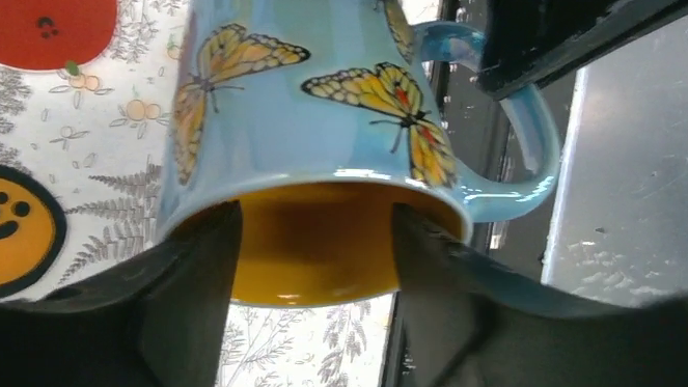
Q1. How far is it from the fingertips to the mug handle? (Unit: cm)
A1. 5.8

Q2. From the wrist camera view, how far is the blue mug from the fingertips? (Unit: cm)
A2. 5.6

